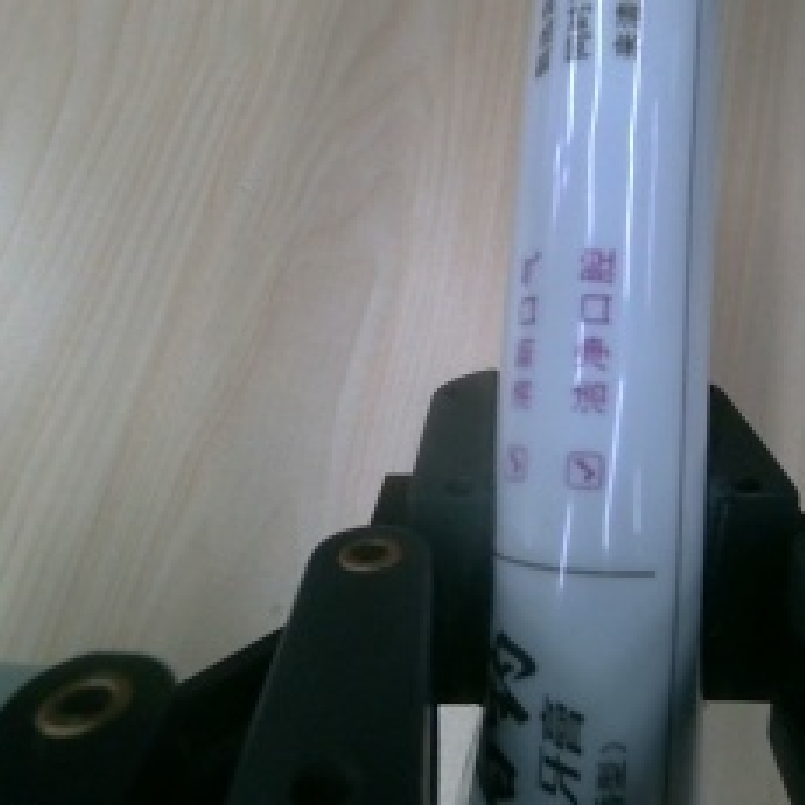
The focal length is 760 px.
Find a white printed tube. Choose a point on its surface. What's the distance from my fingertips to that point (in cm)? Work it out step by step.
Where the fingertips would meet: pixel (565, 435), depth ~ 11.4 cm
White printed tube: pixel (600, 442), depth ~ 7.4 cm
Ahead = object depth - fingertip depth = 7.4 - 11.4 = -4.0 cm
Right of the fingertips ~ 0.0 cm
Down from the fingertips ~ -0.2 cm
Straight-line distance = sqrt(ahead**2 + right**2 + down**2) = sqrt((-4.0)**2 + 0.0**2 + (-0.2)**2) = 4.0 cm
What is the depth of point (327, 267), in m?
0.227
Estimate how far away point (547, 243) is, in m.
0.077
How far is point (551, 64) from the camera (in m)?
0.081
